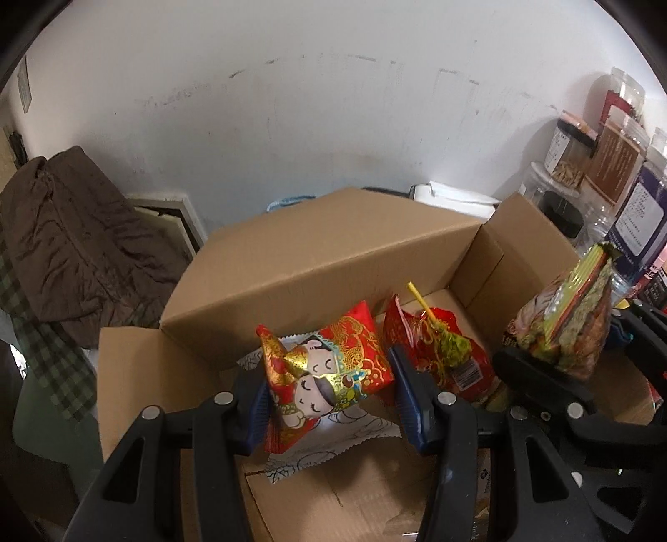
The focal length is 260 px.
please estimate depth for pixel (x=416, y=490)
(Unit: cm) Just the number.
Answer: 13
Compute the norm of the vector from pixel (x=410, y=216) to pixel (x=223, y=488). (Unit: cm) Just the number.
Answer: 20
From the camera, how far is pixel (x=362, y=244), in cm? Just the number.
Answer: 16
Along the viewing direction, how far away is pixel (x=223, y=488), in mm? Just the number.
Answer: 40
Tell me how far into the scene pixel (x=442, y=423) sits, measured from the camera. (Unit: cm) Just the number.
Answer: 7
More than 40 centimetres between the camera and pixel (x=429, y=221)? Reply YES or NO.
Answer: NO
